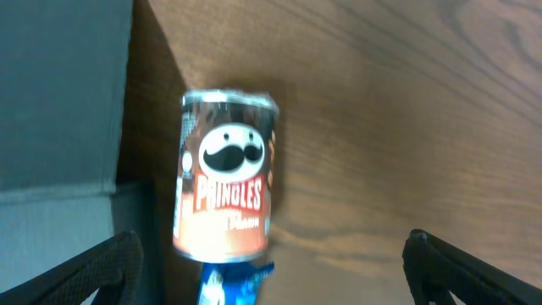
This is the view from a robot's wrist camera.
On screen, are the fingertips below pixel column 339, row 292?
No.

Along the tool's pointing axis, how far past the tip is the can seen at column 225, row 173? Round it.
Looks like 0.07 m.

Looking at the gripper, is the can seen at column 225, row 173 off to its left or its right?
The can seen at column 225, row 173? left.

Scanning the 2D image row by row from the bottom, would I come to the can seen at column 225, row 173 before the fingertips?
No.

